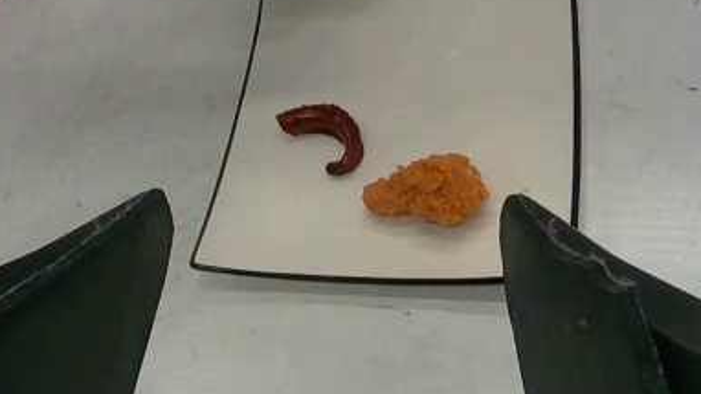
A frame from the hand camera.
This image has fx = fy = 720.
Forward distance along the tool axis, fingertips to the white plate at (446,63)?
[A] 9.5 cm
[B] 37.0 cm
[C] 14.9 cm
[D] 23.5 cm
D
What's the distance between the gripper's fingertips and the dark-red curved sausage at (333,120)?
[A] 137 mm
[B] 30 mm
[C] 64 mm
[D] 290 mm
D
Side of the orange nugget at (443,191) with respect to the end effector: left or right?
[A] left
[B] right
B
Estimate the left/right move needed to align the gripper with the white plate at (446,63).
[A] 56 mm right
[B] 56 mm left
A
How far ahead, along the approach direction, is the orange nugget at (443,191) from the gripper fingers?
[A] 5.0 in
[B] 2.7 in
A
